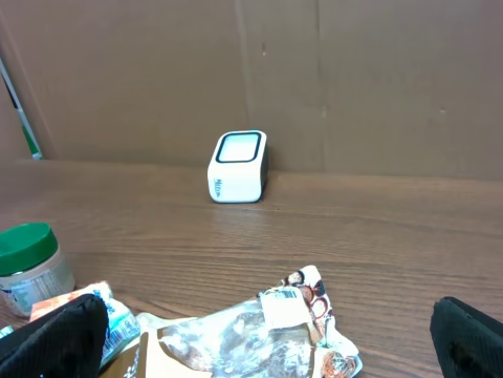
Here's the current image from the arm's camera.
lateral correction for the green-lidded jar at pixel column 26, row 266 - left
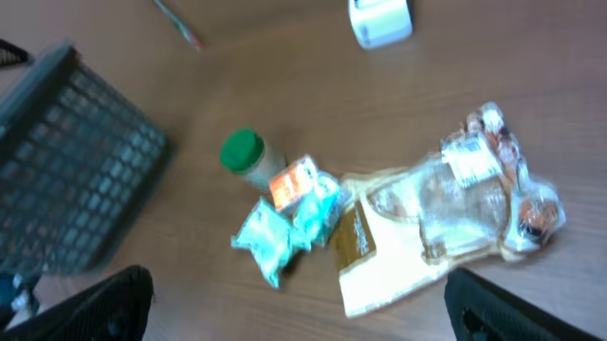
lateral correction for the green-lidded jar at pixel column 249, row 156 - left
